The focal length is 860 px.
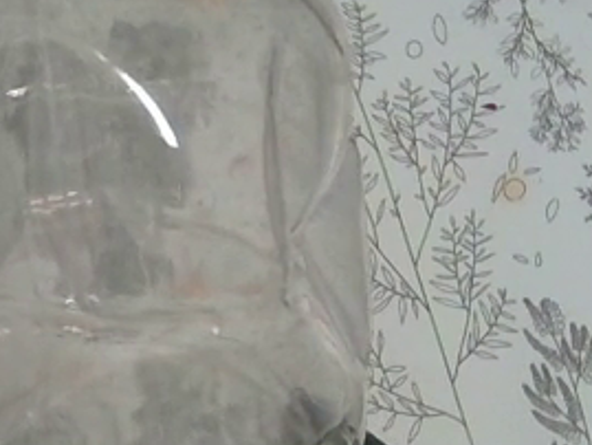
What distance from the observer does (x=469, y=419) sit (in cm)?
31.2

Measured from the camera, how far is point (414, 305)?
32.0cm

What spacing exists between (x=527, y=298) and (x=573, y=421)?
4.4cm

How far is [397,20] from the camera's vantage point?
33.8 centimetres

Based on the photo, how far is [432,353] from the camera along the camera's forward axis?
0.32 m

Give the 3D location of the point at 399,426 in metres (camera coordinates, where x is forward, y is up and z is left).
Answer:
(0.314, -0.073, -0.036)

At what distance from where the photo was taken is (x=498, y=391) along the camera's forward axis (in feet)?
1.03

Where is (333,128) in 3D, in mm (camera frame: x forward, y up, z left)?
(333, 34, -12)

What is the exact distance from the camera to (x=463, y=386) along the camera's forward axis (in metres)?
0.31

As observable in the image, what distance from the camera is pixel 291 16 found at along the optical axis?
0.34 m

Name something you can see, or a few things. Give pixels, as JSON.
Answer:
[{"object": "clear bottle", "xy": [71, 322]}]

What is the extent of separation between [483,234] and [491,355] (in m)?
0.04

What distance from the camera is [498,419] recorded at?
31.1 centimetres
